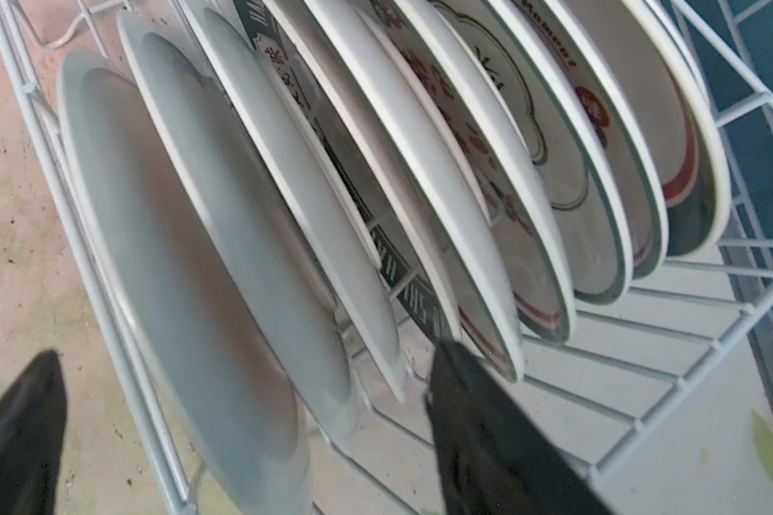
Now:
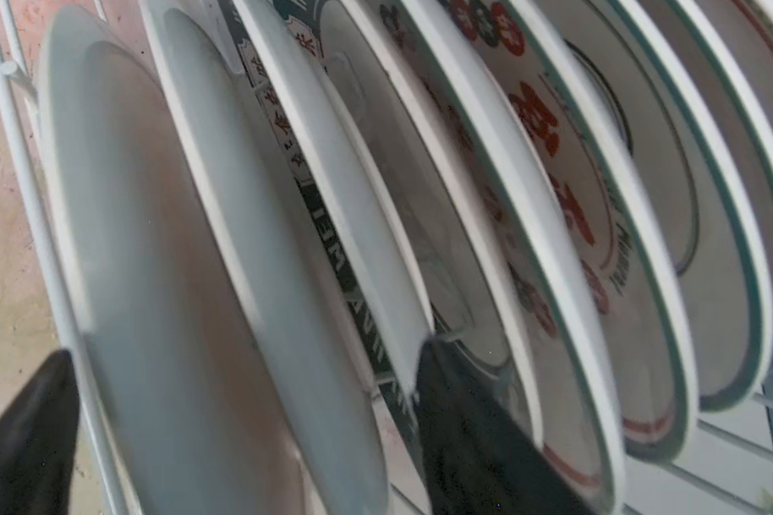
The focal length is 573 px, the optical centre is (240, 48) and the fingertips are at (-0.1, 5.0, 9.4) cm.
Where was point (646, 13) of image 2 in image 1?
out of view
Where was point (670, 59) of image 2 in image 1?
[518, 26]
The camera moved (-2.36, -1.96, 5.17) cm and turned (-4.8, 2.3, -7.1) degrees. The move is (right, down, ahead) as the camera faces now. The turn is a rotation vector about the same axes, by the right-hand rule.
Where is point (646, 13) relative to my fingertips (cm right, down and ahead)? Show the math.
In image 1: out of view, so can't triangulate
Depth by eye ~ 15.4 cm
Right of the camera = (x - centre x) * depth / focal length = (646 - 240) * 15.4 / 573 = 10.9 cm
Down from the camera = (y - centre y) * depth / focal length = (13 - 48) * 15.4 / 573 = -0.9 cm
From the fingertips = (right, down, depth) - fingertips = (10.9, -0.9, 15.4) - (-0.1, 5.0, 9.4) = (11.0, -5.9, 6.0) cm
Between the fingers? no
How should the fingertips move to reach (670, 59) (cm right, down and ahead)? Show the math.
In image 1: (518, 26)
Lens distortion: small
Corrected for the turn = (518, 26) rotated by (4.8, -2.3, 7.1) degrees = (495, 11)
Disparity in x = 495 - 670 = -175 px
Pixels from centre = 495 - 240 = 255 px
Depth = (focal length * move right - pixels from centre * move ahead) / disparity = (573 * (-2.36) - 255 * 5.17) / (-175) = (-1352.28 - 1318.35) / (-175) = -2670.63 / (-175) = 15.3 cm
Right of the camera = (x - centre x) * depth / focal length = (670 - 240) * 15.3 / 573 = 11.5 cm
Down from the camera = (y - centre y) * depth / focal length = (59 - 48) * 15.3 / 573 = 0.3 cm
From the fingertips = (right, down, depth) - fingertips = (11.5, 0.3, 15.3) - (-0.1, 5.0, 9.4) = (11.6, -4.7, 5.9) cm
Between the fingers? no
